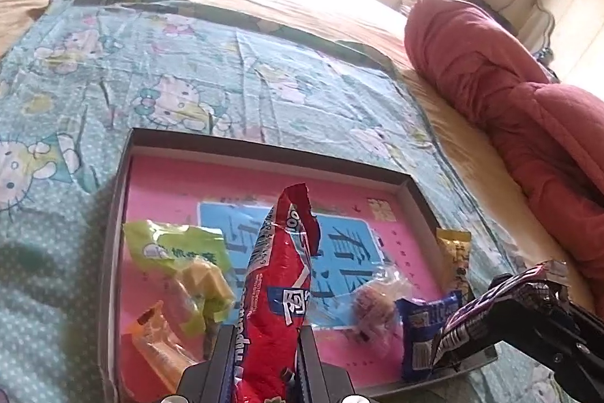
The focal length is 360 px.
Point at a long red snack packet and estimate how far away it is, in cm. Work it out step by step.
Pixel: (277, 280)
Edge pixels: (235, 342), (296, 351)
Size in pixels = √((296 − 235)² + (351 − 342)²) = 62 px
Physical size ≈ 1.9 cm
Depth = focal length × physical size / size in pixels = 360 × 1.9 / 62 = 11.0 cm
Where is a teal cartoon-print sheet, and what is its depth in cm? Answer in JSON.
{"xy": [18, 293], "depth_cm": 18.6}
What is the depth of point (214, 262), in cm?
25.5
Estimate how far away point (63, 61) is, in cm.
33.5
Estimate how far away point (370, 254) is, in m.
0.319
